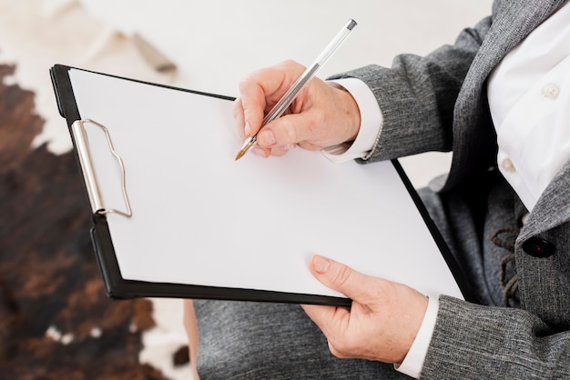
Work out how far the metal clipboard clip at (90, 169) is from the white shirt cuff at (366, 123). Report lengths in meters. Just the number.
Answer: 0.246
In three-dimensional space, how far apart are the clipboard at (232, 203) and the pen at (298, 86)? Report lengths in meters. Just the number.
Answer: 0.099
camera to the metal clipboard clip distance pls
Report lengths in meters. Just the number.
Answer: 0.614
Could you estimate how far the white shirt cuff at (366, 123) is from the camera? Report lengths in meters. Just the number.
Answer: 0.757
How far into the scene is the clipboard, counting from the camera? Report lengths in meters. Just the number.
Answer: 0.674
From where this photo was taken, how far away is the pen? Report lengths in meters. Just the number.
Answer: 0.686
